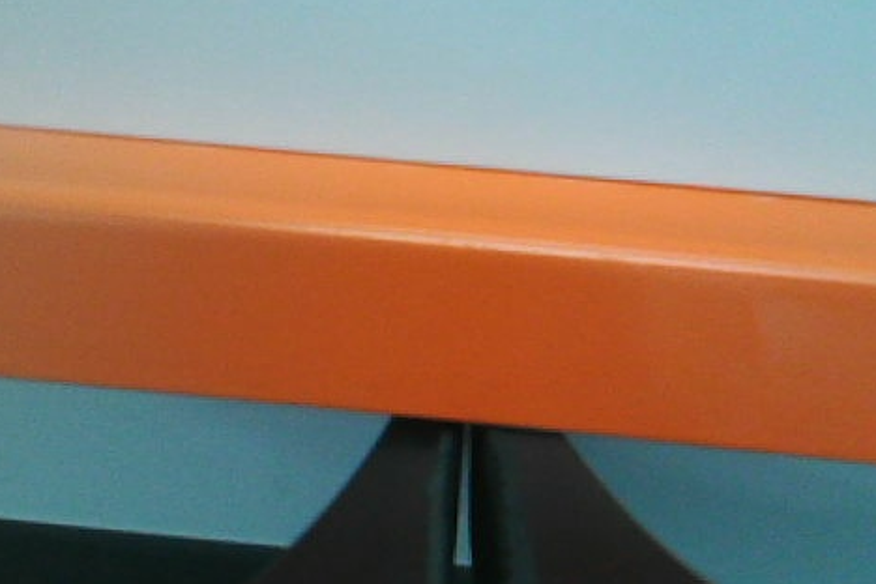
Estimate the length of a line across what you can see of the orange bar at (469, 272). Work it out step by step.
Real size ~ 3.1 cm
Edge pixels: (457, 418), (479, 170)
Size in the image = sqrt((479 - 457)**2 + (418 - 170)**2) = 249 px
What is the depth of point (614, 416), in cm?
9.5
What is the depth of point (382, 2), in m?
0.110
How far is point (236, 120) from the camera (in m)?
0.118
